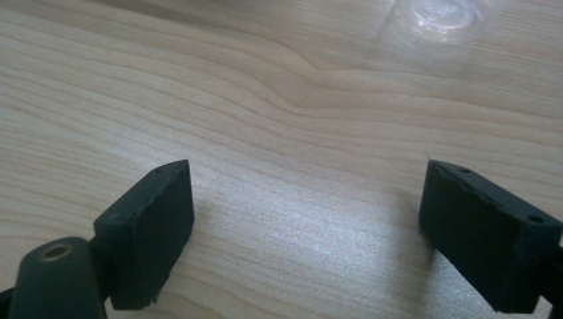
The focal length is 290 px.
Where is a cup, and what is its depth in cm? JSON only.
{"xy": [452, 21], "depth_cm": 15.1}
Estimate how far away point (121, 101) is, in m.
0.129
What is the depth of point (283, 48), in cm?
14.4
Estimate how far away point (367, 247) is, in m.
0.097
